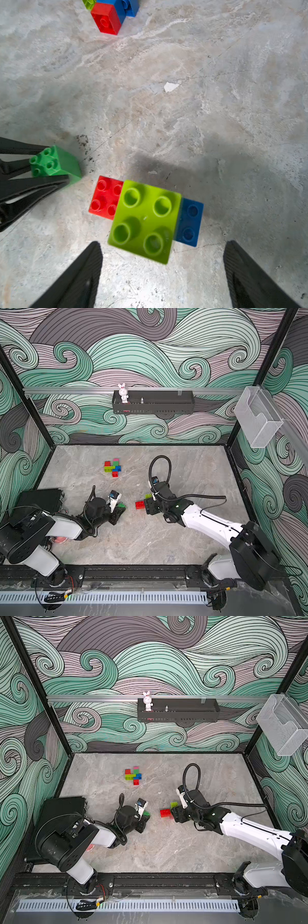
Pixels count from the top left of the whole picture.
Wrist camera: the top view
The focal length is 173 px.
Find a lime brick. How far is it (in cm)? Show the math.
Pixel: (144, 221)
Edges: (115, 213), (175, 229)
Size in pixels = √((175 - 115)² + (229 - 213)²) = 62 px
True size ≈ 3.1 cm
Depth = focal length · true size / size in pixels = 173 · 3.1 / 62 = 8.7 cm
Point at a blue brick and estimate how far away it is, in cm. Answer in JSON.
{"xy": [190, 221], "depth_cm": 13.9}
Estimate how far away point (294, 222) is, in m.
0.179
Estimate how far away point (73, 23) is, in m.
0.306
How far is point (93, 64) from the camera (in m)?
0.274
